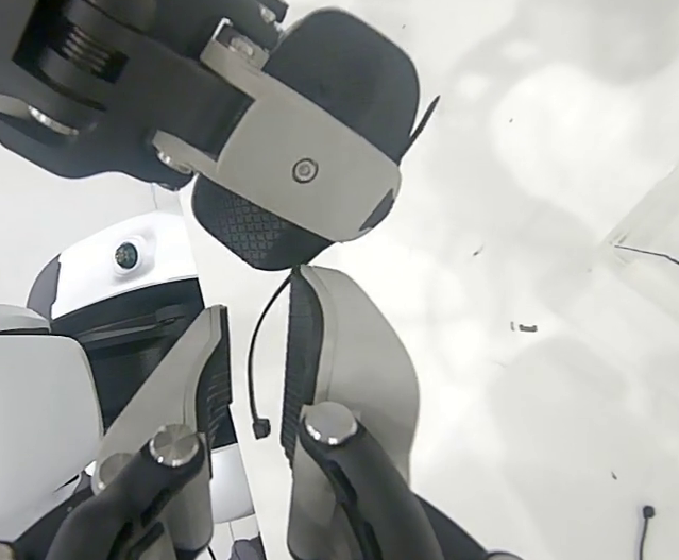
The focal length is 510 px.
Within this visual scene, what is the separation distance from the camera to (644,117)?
24.5 cm

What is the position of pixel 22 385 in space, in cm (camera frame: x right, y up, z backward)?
(-28.9, -9.8, -42.5)

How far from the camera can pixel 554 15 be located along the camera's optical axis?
0.848ft

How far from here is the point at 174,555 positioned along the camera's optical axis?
74mm

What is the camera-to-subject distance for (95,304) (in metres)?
0.88

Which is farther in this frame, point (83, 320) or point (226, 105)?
point (83, 320)

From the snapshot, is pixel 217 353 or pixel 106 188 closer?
pixel 217 353

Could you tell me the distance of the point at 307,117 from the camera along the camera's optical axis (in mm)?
93

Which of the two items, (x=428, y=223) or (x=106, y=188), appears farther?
(x=106, y=188)

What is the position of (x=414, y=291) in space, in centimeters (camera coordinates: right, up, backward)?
(4.4, -0.6, -29.5)

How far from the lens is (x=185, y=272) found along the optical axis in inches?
31.39

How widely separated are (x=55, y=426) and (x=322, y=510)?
46.6cm

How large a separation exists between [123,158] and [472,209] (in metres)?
0.22

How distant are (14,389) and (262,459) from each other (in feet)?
0.83

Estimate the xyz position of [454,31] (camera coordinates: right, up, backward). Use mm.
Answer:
(59, 126, -279)

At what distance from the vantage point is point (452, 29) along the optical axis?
27.9 centimetres

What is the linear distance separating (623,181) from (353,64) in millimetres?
180

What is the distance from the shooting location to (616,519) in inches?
10.09

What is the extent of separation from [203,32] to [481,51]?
229 millimetres

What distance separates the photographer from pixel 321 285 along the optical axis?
0.12 meters

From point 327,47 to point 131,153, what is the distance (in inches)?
2.06

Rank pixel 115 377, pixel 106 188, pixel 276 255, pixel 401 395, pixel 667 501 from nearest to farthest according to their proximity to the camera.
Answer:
pixel 401 395 → pixel 276 255 → pixel 667 501 → pixel 115 377 → pixel 106 188

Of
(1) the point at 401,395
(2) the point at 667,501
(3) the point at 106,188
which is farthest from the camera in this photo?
(3) the point at 106,188
